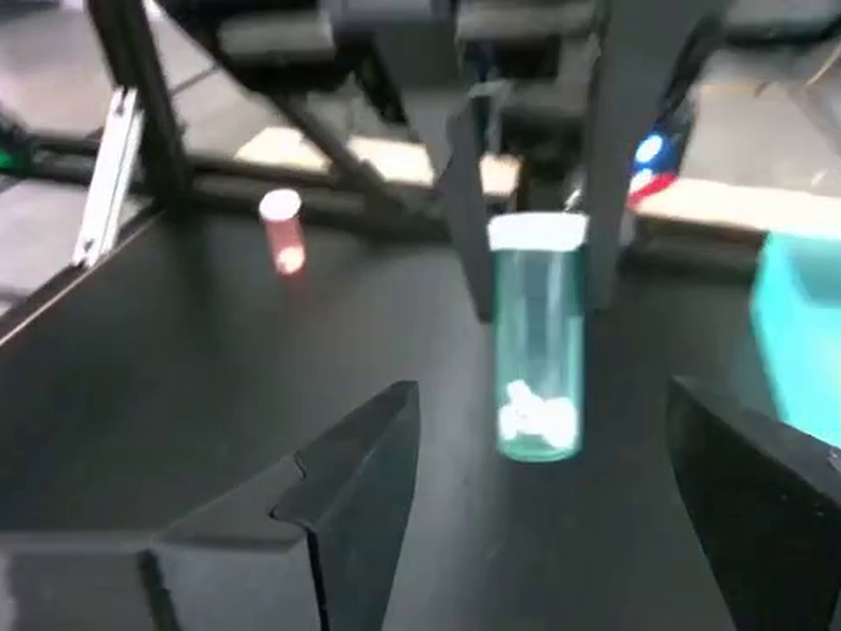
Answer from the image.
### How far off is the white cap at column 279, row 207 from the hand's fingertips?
0.402m

